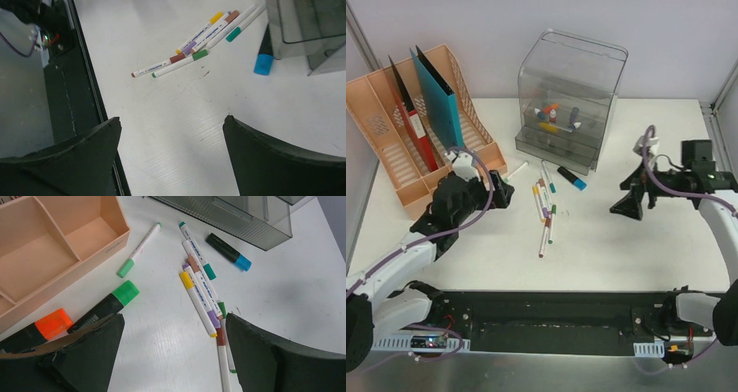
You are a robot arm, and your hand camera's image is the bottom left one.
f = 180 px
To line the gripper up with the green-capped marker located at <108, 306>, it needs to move 4 inches to the left.
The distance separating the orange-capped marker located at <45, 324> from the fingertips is 6 inches.
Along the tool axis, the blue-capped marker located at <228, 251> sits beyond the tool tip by 8 inches.
